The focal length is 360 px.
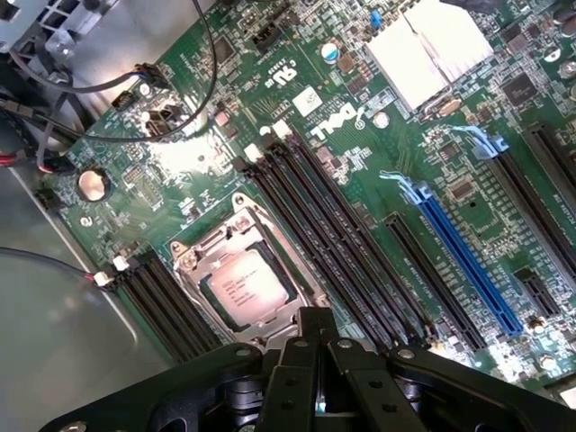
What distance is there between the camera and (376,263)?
20.4 centimetres

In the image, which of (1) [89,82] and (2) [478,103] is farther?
(1) [89,82]

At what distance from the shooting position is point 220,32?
199 mm

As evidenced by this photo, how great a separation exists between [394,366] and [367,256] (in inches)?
4.35

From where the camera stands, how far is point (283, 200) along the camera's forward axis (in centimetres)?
20.9

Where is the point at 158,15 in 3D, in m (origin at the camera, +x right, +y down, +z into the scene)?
(-0.080, -0.127, 0.218)

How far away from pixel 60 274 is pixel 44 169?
6.8 centimetres

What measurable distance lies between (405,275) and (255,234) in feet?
0.298

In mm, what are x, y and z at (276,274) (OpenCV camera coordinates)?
(-7, 33, 215)

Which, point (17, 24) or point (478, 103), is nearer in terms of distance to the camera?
point (17, 24)

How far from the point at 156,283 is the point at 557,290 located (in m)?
0.239

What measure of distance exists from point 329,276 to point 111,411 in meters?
0.149

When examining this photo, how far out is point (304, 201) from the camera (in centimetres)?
20.6

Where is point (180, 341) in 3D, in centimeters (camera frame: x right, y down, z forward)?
(-7.5, 8.5, 24.7)

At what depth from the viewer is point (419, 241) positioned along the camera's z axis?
0.198 m

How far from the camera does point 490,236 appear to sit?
19.0cm

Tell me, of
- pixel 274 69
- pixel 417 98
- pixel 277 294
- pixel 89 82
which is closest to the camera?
pixel 417 98

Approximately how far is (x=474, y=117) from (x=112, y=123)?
213 millimetres

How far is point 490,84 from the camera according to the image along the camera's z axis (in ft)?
0.575

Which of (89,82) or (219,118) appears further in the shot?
(89,82)

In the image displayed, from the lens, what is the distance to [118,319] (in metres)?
0.246

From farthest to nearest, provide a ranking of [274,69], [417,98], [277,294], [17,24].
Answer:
[277,294] → [274,69] → [417,98] → [17,24]

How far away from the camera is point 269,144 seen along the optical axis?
0.611 ft
